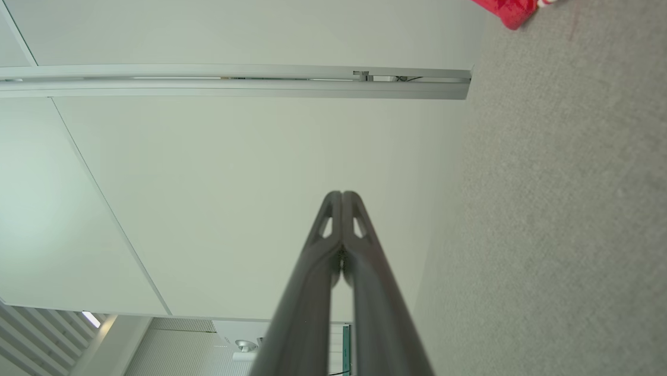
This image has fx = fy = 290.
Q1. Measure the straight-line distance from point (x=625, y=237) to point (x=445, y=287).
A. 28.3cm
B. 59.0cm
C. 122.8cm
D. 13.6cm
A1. A. 28.3cm

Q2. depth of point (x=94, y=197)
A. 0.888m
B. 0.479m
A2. A. 0.888m

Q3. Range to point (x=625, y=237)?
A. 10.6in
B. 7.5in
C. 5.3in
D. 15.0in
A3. C. 5.3in

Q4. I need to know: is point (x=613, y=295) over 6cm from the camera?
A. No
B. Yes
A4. B. Yes

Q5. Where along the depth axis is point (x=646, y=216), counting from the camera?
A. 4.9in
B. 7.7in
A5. A. 4.9in

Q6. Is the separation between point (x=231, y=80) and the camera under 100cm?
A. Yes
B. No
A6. A. Yes

